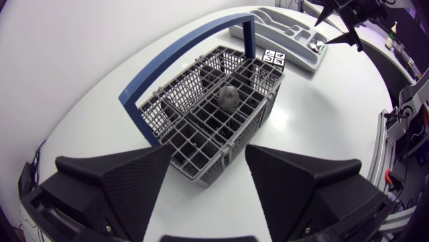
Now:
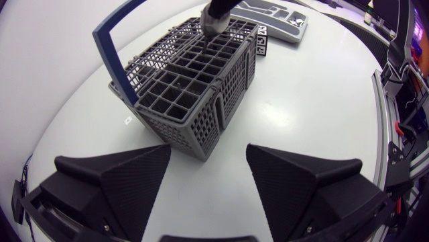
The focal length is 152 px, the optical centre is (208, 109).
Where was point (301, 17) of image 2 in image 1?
[322, 39]
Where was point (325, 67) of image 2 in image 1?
[334, 102]
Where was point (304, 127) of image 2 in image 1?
hidden
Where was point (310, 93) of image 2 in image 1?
[312, 130]
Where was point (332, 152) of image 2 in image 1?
hidden
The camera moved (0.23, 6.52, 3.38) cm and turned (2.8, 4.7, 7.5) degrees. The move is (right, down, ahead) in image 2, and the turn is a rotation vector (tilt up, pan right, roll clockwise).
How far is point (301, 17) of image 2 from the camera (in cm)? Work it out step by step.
Same point in image 1: (322, 39)
Lens distortion: too large to triangulate
Depth by eye ≈ 46.6 cm
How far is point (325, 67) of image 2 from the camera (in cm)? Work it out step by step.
Same point in image 1: (334, 102)
Lens distortion: too large to triangulate
Depth by eye ≈ 30.4 cm
